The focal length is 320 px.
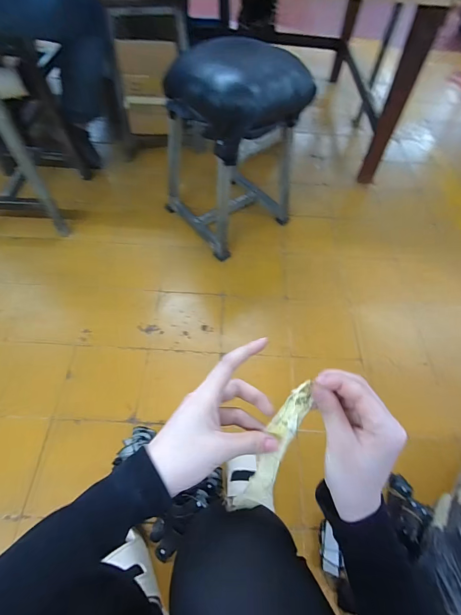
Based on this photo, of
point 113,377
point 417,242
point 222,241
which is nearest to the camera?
point 113,377

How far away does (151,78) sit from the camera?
1080 millimetres

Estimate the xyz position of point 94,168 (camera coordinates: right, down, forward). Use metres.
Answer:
(-0.518, -0.531, 1.230)

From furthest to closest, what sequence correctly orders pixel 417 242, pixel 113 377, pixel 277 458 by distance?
pixel 417 242, pixel 113 377, pixel 277 458

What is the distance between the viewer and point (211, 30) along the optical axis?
1709 millimetres

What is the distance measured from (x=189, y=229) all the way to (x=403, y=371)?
816 millimetres

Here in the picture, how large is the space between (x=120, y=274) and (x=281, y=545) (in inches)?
34.03

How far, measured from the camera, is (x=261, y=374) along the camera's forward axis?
88.0cm

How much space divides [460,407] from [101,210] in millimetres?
1256

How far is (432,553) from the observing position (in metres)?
0.599

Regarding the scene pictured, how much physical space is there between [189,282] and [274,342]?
338 millimetres

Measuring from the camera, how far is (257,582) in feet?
0.942

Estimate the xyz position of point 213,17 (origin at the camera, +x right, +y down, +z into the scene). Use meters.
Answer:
(-0.087, -1.513, 1.679)

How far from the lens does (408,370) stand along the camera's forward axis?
90.1 cm

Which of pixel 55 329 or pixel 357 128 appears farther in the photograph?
pixel 357 128

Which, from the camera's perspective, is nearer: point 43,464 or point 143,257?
point 43,464

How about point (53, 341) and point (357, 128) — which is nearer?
point (53, 341)

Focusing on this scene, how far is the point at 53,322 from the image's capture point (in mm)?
902

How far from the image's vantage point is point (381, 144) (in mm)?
1188

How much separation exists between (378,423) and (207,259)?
894 millimetres

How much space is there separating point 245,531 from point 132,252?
0.920m

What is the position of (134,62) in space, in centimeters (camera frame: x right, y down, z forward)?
(-31.0, -78.9, 103.6)

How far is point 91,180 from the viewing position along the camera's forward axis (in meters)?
1.225
